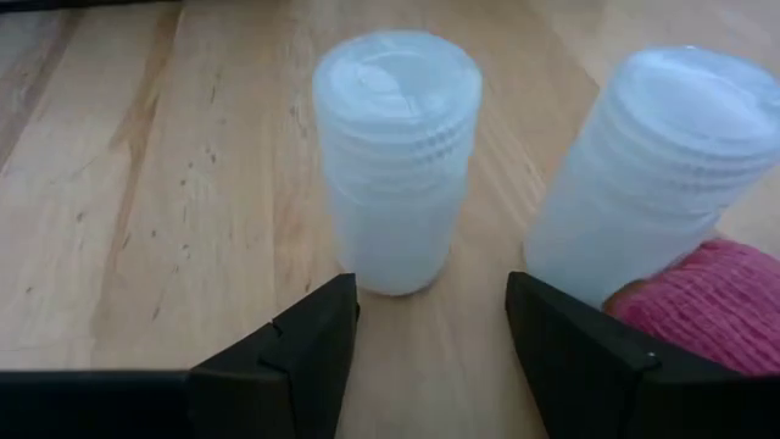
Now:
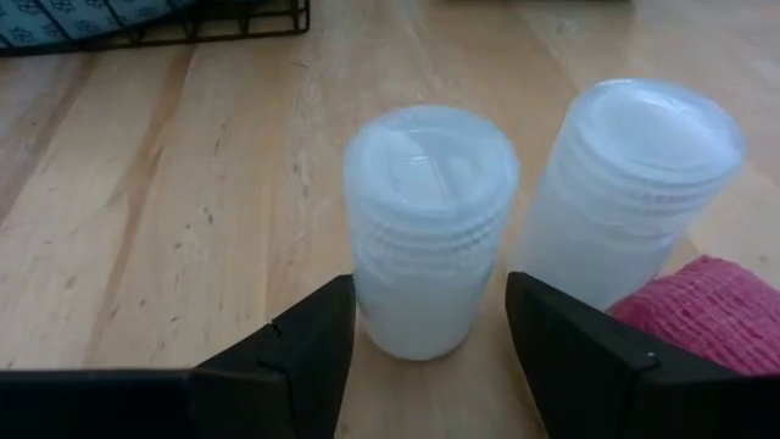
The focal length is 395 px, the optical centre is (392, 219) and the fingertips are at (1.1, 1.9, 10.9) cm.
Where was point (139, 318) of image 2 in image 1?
[151, 247]
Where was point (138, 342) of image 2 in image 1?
[152, 266]
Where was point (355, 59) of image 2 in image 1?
[344, 12]
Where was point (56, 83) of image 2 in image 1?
[41, 38]
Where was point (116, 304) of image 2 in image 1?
[128, 233]
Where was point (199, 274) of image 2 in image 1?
[206, 207]
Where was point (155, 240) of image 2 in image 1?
[160, 178]
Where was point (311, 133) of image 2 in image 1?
[305, 80]
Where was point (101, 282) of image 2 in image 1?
[111, 215]
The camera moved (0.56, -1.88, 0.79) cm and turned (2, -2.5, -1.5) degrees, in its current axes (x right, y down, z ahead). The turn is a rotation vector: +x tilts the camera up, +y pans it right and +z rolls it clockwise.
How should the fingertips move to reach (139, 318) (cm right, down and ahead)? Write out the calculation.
Match in image 1: (151, 247)
Lens distortion: small
Corrected for the turn = (151, 247) rotated by (-2, 2.5, 1.5) degrees = (173, 254)
Shift in y = 254 - 318 = -64 px
Pixels from centre = 254 - 219 = 35 px
Depth = (focal length · move down - pixels from centre · move ahead) / shift = (395 · (-1.88) - 35 · 0.79) / (-64) = (-742.6 - 27.65) / (-64) = -770.25 / (-64) = 12.0 cm
Right of the camera = (x - centre x) · depth / focal length = (139 - 392) · 12.0 / 395 = -7.7 cm
Down from the camera = (y - centre y) · depth / focal length = (318 - 219) · 12.0 / 395 = 3.0 cm
Offset = (right, down, depth) - fingertips = (-7.7, 3.0, 12.0) - (1.1, 1.9, 10.9) = (-8.8, 1.1, 1.1) cm
Is that point where the fingertips would close? no
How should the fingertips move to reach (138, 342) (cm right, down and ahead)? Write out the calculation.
Match in image 1: (152, 266)
Lens distortion: small
Corrected for the turn = (152, 266) rotated by (-2, 2.5, 1.5) degrees = (173, 273)
Shift in y = 273 - 342 = -69 px
Pixels from centre = 273 - 219 = 54 px
Depth = (focal length · move down - pixels from centre · move ahead) / shift = (395 · (-1.88) - 54 · 0.79) / (-69) = (-742.6 - 42.66) / (-69) = -785.26 / (-69) = 11.4 cm
Right of the camera = (x - centre x) · depth / focal length = (138 - 392) · 11.4 / 395 = -7.3 cm
Down from the camera = (y - centre y) · depth / focal length = (342 - 219) · 11.4 / 395 = 3.5 cm
Offset = (right, down, depth) - fingertips = (-7.3, 3.5, 11.4) - (1.1, 1.9, 10.9) = (-8.4, 1.6, 0.5) cm
Is that point where the fingertips would close? no
